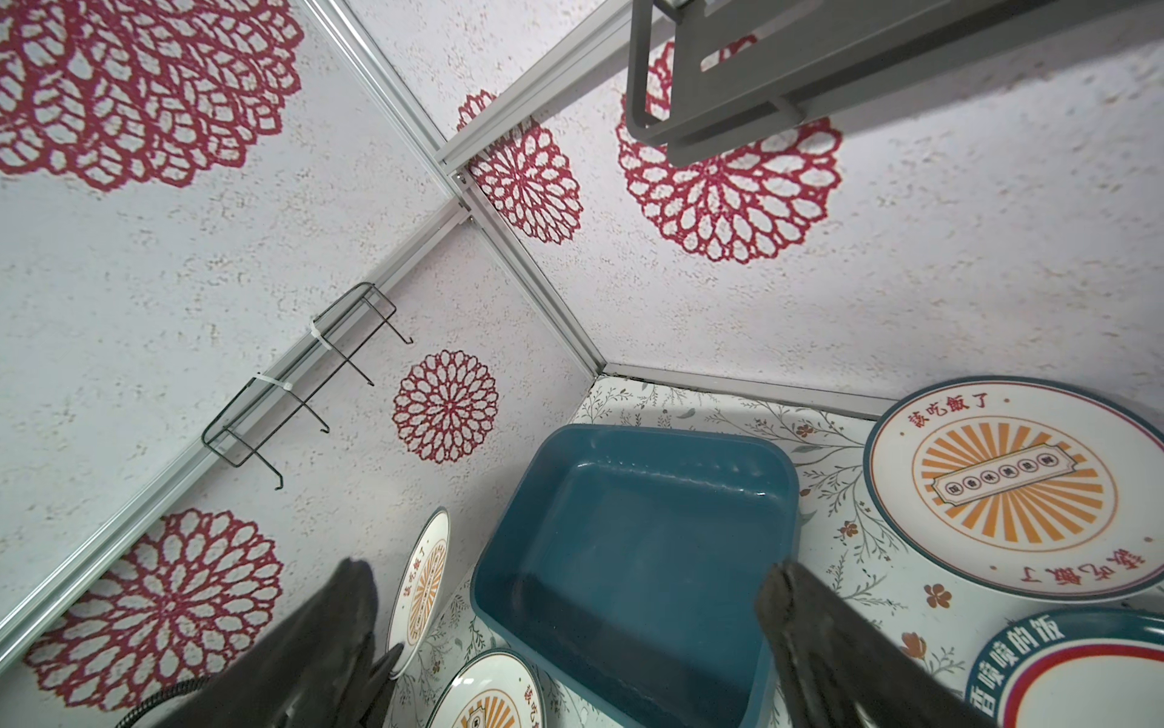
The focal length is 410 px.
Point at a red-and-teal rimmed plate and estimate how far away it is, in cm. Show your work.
Location: (1012, 468)
Edges: (1013, 377), (1013, 594)
Size in pixels = 594 - 377 = 217 px
True size ≈ 17.5 cm
Depth = focal length · true size / size in pixels = 410 · 17.5 / 217 = 33.1 cm
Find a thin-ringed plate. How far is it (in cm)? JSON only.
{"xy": [491, 696], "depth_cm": 45.8}
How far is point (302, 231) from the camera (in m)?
0.52
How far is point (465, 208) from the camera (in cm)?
62.1
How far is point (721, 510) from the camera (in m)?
0.44
